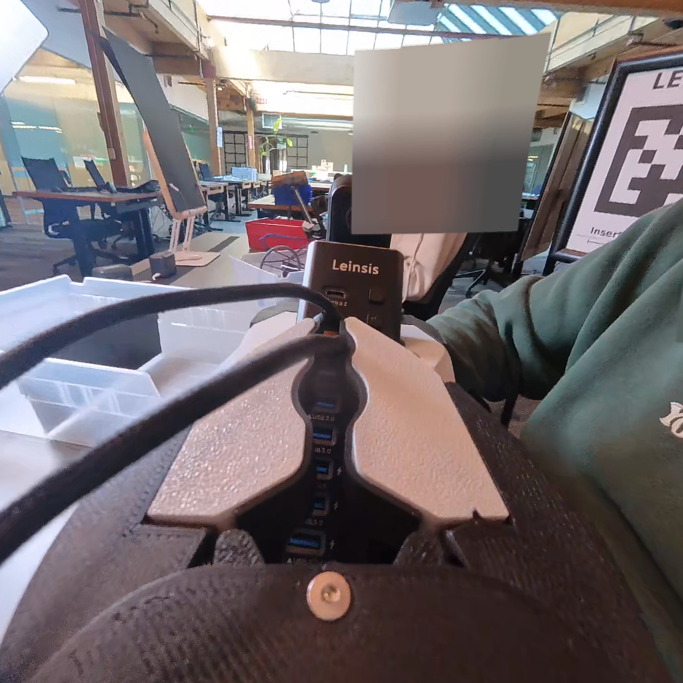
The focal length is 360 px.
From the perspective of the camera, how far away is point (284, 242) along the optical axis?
1.397 m

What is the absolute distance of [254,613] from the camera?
0.047m

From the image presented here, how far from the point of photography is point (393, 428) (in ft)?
0.268

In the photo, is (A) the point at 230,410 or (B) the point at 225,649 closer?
(B) the point at 225,649

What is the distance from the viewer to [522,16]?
5.134 metres

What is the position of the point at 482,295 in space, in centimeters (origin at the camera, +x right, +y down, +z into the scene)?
(18.2, -6.0, 47.9)

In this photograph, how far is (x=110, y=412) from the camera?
30.6 centimetres

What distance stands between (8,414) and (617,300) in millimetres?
561

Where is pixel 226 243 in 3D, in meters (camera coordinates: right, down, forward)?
(-0.502, -0.426, 1.577)

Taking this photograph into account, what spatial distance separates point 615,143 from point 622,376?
0.526 meters

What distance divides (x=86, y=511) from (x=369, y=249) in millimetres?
138

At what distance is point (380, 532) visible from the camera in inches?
2.84

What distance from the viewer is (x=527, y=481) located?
0.232ft

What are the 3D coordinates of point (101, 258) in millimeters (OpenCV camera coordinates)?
(-2510, -855, 3727)

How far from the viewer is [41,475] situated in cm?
30.6

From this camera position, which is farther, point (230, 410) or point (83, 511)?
point (230, 410)

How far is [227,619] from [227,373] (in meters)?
0.042

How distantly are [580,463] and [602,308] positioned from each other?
0.137 meters

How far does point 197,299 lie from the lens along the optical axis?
0.272ft
